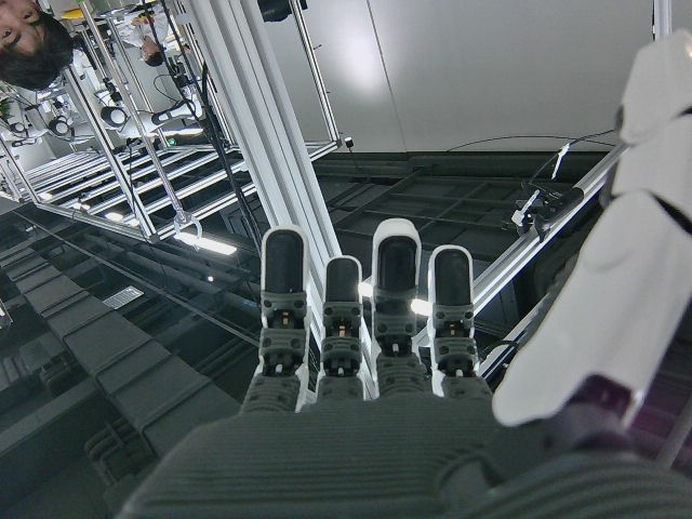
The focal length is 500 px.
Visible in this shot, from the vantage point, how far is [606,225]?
99 millimetres

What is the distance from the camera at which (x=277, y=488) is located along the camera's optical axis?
9.5cm

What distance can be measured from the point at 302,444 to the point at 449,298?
140 mm

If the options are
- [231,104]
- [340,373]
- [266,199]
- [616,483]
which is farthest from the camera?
[266,199]

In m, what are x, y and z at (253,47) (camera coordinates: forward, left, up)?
(0.470, 0.088, 0.203)

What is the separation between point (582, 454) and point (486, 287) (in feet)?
2.509

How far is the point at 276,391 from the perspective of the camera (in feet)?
0.543

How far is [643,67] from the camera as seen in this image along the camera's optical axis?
0.379 feet

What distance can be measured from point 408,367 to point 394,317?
24 millimetres

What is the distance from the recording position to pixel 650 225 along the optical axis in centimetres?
9.4

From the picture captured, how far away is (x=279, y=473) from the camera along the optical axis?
0.096 meters

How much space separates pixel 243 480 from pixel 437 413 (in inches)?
1.66

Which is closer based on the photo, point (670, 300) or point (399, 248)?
point (670, 300)

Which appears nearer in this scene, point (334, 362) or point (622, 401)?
point (622, 401)

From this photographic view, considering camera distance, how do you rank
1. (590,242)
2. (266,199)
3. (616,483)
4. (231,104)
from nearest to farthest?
(616,483) < (590,242) < (231,104) < (266,199)

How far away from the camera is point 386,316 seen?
203 millimetres

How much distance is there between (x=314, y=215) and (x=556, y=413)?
476mm

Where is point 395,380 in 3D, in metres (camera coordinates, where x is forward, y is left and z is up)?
(0.183, -0.017, -0.043)

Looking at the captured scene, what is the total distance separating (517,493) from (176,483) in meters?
0.061

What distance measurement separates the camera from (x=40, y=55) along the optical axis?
1.217 m

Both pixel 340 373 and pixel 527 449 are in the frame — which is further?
pixel 340 373

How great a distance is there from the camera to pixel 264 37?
479 mm

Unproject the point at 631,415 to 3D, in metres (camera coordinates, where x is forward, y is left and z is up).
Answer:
(0.091, -0.052, -0.028)
